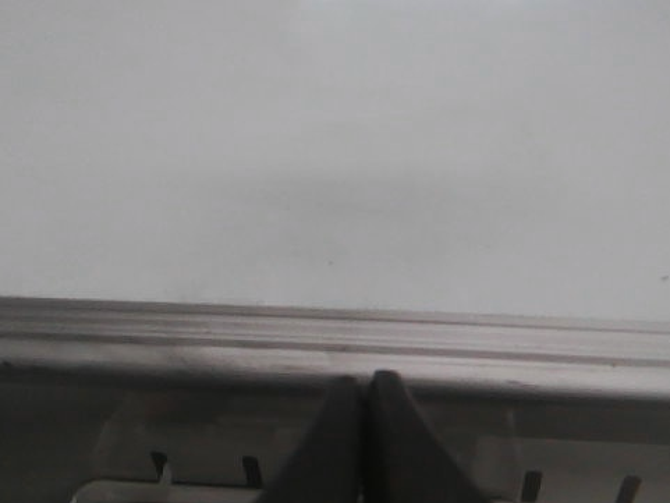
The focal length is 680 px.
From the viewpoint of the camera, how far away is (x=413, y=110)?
18.6cm

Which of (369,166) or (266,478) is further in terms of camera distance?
(266,478)

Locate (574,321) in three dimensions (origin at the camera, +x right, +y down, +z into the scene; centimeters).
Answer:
(6.3, 1.8, 17.6)

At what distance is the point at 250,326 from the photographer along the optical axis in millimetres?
187

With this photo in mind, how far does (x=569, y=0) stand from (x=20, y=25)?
0.15m

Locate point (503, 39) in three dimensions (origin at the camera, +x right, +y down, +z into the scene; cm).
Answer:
(4.6, -5.8, 18.3)

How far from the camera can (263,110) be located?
19.1cm

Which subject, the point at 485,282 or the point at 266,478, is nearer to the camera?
the point at 485,282

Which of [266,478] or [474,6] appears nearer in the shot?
[474,6]

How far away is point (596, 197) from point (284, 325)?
9.0 cm

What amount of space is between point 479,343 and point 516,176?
0.05 m

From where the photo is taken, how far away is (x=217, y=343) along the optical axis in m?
0.19

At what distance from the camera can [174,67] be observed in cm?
19.5

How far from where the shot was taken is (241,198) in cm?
19.0

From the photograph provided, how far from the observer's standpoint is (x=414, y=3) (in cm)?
18.7

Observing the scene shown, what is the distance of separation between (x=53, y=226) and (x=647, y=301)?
0.16 meters

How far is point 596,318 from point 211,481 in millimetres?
189

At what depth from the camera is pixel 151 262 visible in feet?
0.63

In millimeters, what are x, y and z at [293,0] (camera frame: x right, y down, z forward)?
(-12, -70, 191)

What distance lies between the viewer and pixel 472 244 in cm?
18.2

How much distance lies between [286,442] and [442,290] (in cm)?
8.7
